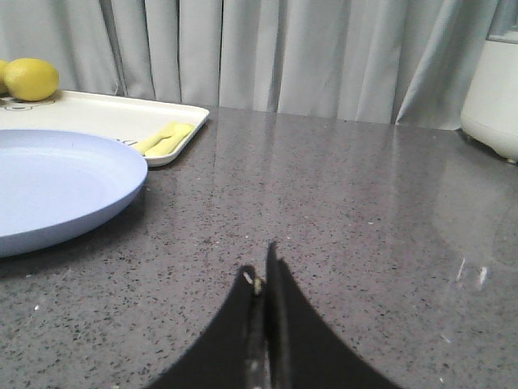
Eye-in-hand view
**How far are the fingers' ends from the plate located at (x=67, y=181)? [inches]**
It measures 12.5 inches.

